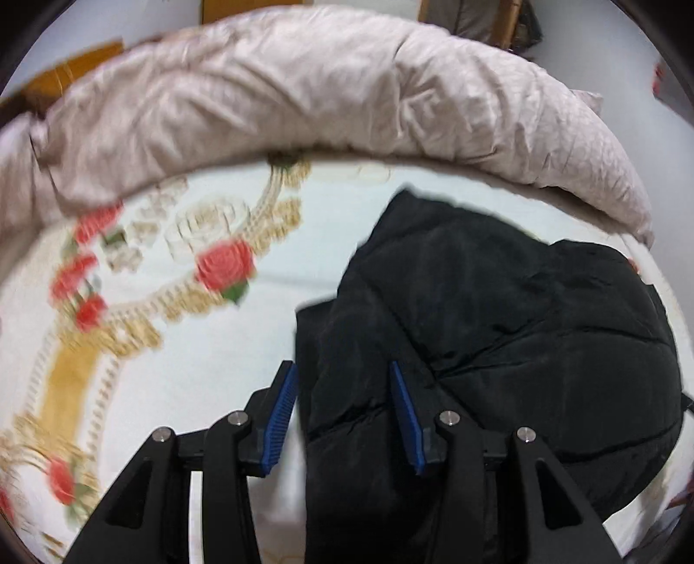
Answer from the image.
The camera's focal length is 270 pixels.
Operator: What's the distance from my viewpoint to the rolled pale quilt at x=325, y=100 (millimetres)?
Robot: 286
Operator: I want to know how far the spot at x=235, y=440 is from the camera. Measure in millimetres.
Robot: 66
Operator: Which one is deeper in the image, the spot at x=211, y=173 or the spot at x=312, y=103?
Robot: spot at x=211, y=173
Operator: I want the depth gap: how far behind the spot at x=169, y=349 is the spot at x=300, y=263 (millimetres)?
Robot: 65
